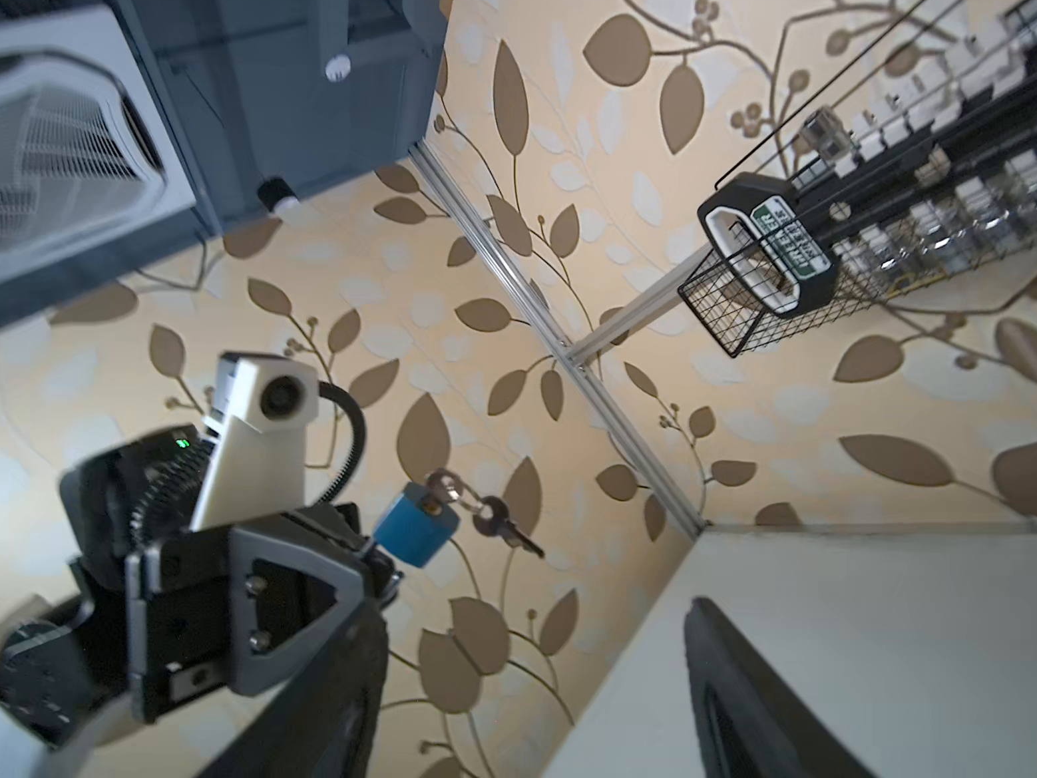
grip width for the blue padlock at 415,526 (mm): 24
